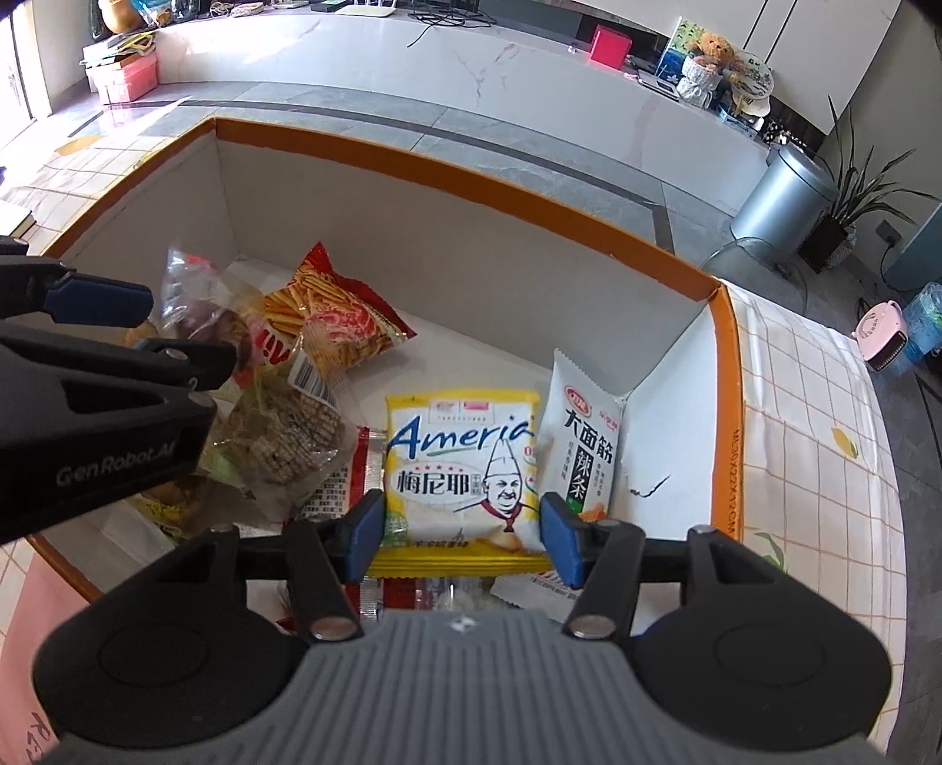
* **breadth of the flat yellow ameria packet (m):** 0.047
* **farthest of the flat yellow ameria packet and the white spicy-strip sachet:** white spicy-strip sachet
